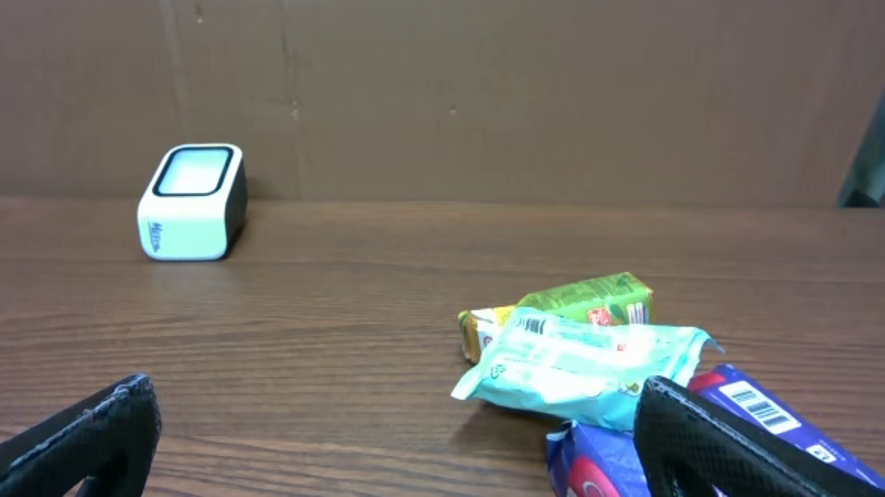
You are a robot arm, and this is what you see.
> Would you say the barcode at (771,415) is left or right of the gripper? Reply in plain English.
Relative to my fingers, the barcode at (771,415) is on my right.
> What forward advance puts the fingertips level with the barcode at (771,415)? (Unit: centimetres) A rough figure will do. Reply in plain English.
The remaining forward travel before the fingers are even with the barcode at (771,415) is 11 cm.
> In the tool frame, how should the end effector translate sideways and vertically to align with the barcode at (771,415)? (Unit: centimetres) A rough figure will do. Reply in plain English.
The in-plane displacement from the gripper axis to the barcode at (771,415) amounts to 19 cm to the right and 12 cm down.
